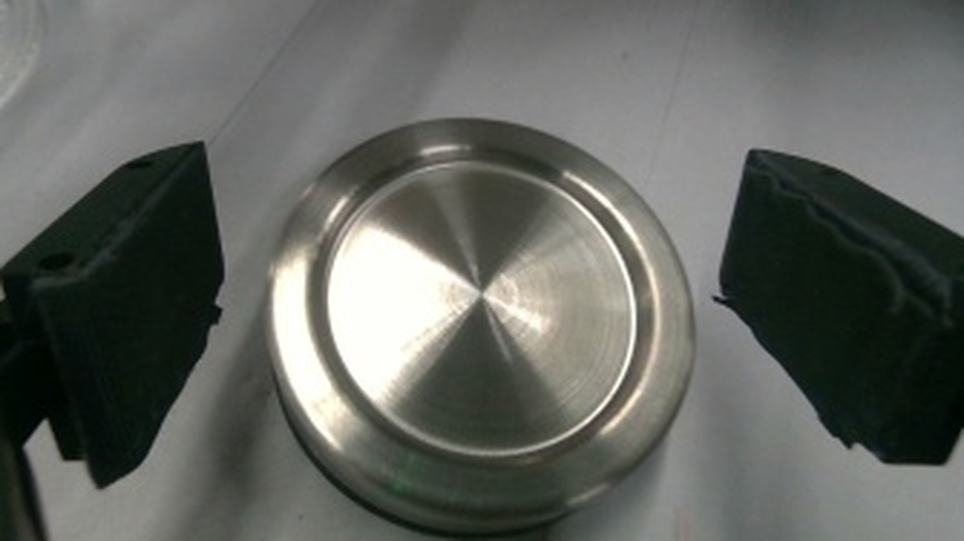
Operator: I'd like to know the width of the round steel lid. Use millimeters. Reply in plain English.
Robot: About 70 millimeters across.
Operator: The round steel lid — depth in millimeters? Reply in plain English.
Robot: Maybe 104 millimeters.
